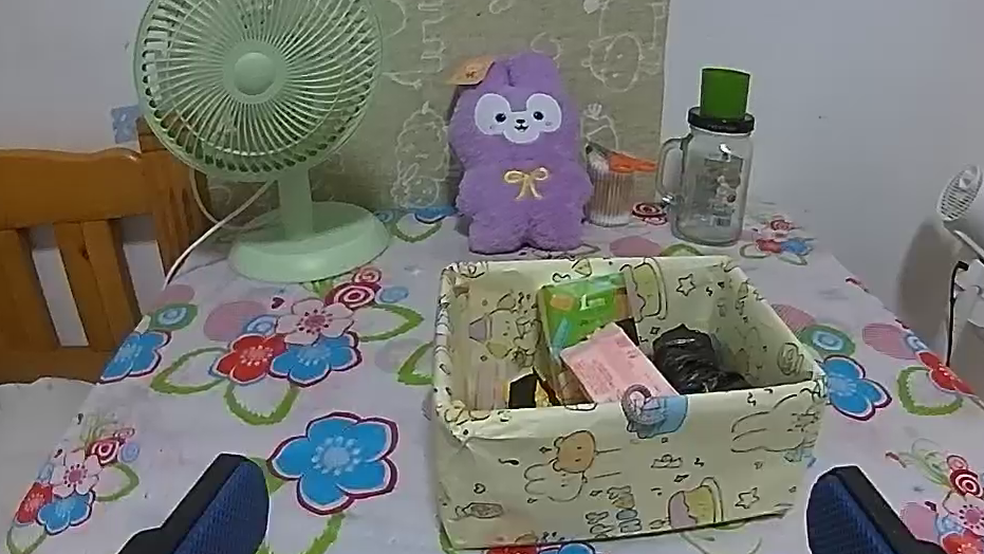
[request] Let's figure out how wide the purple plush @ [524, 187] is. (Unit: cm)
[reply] 12.6 cm.
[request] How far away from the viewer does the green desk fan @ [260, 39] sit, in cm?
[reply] 46.4 cm.
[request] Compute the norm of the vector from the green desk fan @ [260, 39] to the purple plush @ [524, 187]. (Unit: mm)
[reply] 295 mm.
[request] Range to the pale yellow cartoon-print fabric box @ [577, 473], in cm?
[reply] 29.5 cm.
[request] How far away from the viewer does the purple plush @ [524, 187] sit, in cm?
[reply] 64.6 cm.
